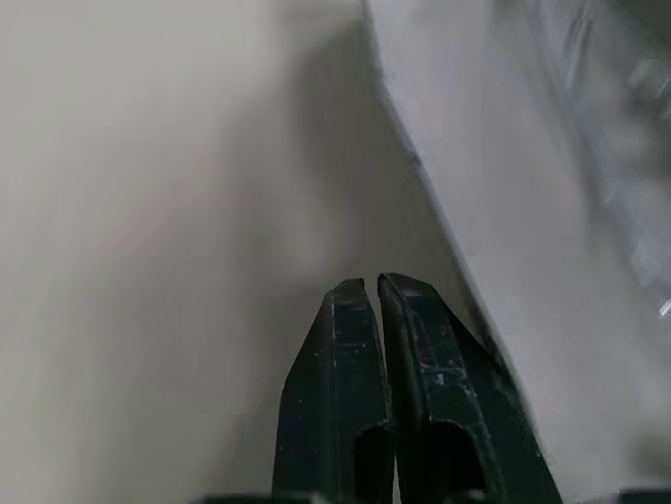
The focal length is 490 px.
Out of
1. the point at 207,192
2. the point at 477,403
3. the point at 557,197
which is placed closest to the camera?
the point at 477,403

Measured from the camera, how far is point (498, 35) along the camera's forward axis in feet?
0.401

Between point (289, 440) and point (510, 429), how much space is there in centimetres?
2.7

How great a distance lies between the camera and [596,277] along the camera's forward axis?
0.108 metres

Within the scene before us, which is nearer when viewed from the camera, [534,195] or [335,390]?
[335,390]

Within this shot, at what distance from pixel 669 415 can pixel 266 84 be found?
130 mm

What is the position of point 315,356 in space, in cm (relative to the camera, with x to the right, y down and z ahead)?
(-0.3, 1.5, 7.1)

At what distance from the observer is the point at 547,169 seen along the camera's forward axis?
0.116m

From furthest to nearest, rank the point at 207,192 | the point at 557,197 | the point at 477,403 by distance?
the point at 207,192 → the point at 557,197 → the point at 477,403

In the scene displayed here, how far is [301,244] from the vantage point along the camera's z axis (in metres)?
0.132

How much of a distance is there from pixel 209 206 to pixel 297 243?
0.095ft

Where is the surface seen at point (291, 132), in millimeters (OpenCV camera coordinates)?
(-13, -35, 143)

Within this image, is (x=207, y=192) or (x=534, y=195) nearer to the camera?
(x=534, y=195)

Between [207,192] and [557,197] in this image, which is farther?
[207,192]

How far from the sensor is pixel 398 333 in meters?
0.076

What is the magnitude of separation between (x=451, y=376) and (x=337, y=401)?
0.016m

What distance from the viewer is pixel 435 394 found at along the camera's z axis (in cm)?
6.3

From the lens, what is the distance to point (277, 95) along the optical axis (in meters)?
0.147

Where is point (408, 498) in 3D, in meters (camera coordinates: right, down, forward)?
(0.010, 0.033, 0.066)

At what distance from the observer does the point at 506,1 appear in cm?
12.4

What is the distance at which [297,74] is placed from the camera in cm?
14.8

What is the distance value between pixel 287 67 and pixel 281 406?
11.4 cm

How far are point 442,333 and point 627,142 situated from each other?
0.080 m
